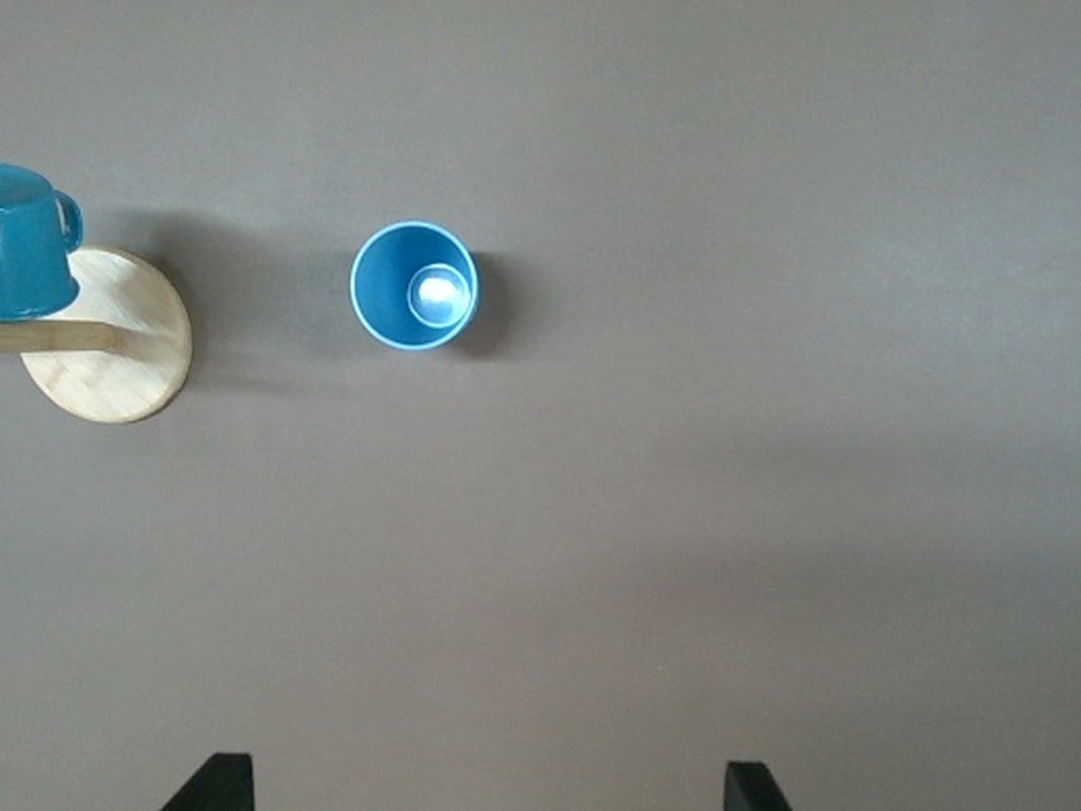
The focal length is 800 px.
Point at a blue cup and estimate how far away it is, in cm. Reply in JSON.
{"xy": [5, 232], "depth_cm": 44.4}
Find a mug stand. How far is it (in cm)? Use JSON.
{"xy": [110, 360], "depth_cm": 60.3}
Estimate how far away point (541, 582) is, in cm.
64.0
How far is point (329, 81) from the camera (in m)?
0.570
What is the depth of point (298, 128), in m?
0.578
